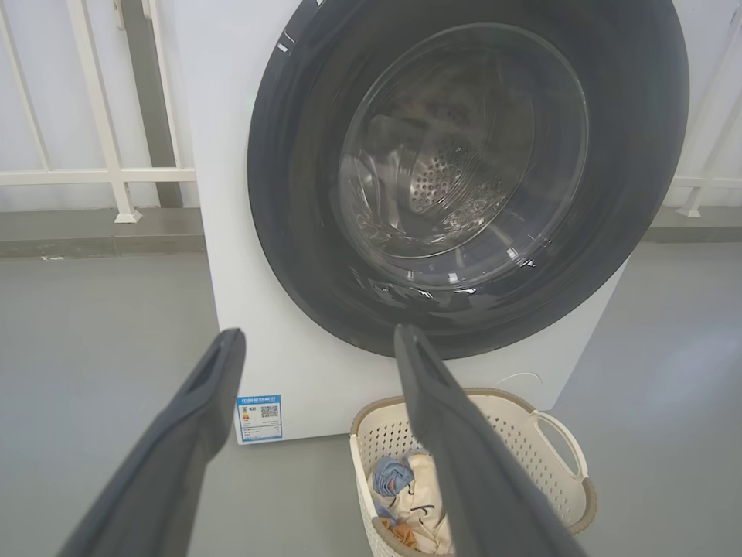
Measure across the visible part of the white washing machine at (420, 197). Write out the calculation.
Real span ≈ 51.7 cm
Opposite edges: (204, 223), (674, 168)
Span in pixels = √((674 - 204)² + (223 - 168)²) = 473 px
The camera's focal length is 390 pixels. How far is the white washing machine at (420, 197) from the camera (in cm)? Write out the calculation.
Depth = focal length × real span / span in pixels = 390 × 51.7 / 473 = 42.6 cm
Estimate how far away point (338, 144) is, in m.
0.402
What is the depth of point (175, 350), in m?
0.807
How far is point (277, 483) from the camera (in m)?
0.581
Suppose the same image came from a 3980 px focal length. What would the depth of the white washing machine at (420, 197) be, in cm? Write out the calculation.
Depth = focal length × real span / span in pixels = 3980 × 51.7 / 473 = 435.0 cm
